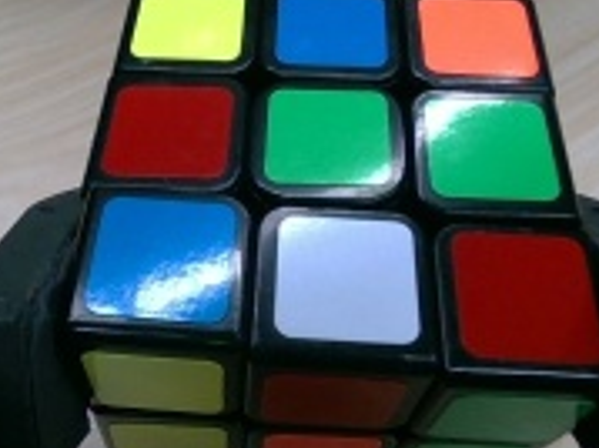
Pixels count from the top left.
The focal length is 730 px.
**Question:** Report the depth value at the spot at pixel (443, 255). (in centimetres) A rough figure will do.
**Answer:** About 7 cm.

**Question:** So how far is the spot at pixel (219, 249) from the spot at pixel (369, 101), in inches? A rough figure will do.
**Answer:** About 1 in.

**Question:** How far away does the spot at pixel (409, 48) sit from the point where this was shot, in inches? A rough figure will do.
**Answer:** About 4 in.

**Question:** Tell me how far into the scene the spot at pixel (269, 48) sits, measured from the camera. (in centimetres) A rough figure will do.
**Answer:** About 9 cm.

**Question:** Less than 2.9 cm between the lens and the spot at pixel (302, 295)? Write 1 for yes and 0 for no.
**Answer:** 0

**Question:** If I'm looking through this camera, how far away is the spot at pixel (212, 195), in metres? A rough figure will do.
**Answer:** About 0.08 m.

